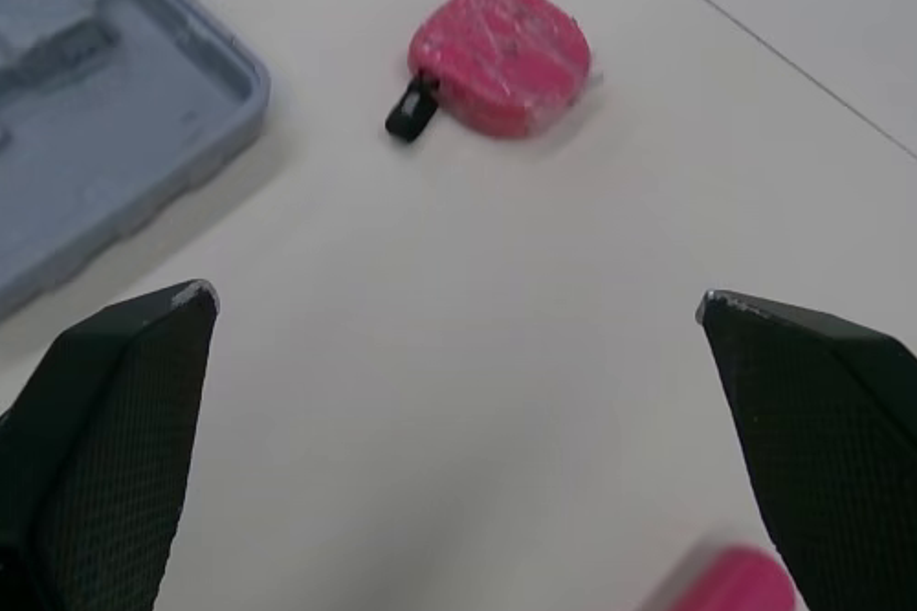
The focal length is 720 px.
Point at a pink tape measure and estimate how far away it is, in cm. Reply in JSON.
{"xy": [499, 55], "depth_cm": 24.4}
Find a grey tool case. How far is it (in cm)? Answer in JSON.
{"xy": [26, 92], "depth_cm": 22.2}
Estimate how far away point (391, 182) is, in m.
0.231
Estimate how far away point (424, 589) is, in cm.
18.0
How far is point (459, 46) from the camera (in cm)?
24.4
